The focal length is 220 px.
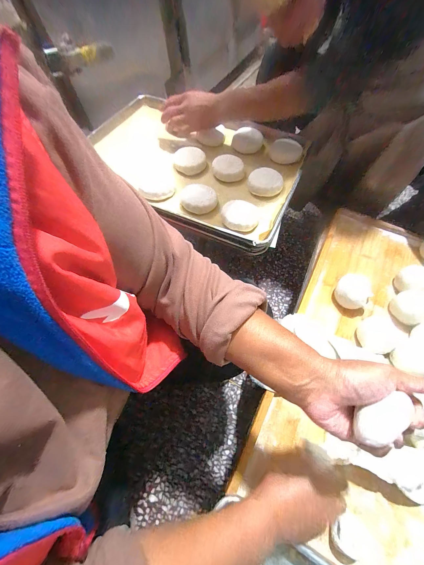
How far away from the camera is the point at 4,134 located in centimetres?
9.8

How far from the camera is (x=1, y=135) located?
0.097 meters

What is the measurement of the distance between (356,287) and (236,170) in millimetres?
383

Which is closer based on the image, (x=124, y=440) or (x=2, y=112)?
(x=2, y=112)

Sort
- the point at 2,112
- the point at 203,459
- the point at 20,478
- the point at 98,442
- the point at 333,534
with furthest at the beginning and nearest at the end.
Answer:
the point at 203,459
the point at 333,534
the point at 98,442
the point at 20,478
the point at 2,112

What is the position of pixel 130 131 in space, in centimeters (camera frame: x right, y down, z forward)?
(-24.2, -44.7, 66.3)

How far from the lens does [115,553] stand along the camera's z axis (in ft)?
0.702

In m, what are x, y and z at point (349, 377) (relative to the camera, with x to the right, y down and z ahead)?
(0.131, 0.090, 0.213)

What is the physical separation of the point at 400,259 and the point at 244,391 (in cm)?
52.8

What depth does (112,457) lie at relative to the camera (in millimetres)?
573

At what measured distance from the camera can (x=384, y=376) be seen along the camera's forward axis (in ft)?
0.681

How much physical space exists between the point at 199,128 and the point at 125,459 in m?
0.890

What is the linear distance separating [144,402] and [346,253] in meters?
0.669

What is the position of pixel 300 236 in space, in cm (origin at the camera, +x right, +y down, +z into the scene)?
(35.3, -18.3, 89.7)

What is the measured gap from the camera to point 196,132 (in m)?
0.616

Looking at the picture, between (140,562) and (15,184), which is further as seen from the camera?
(140,562)

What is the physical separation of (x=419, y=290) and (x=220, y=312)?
0.492m

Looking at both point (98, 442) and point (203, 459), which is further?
point (203, 459)

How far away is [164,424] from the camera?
1.998 feet

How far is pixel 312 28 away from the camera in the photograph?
1.092 feet

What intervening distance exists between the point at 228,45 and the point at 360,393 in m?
1.618

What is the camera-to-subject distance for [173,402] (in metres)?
0.633

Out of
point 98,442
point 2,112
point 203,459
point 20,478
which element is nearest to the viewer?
point 2,112
